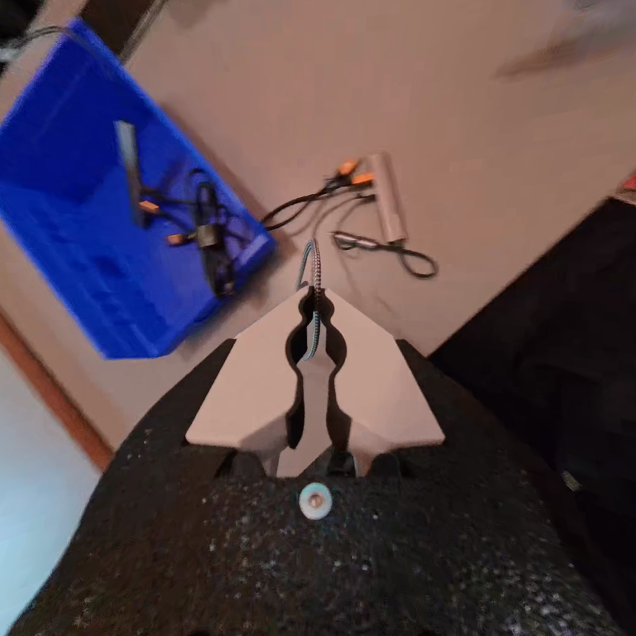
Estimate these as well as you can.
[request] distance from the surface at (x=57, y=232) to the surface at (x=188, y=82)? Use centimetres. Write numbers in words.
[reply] Twenty-six centimetres
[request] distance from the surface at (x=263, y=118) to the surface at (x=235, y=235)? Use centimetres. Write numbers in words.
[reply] Fifteen centimetres
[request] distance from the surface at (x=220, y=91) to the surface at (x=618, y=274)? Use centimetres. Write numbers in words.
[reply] Fifty-one centimetres
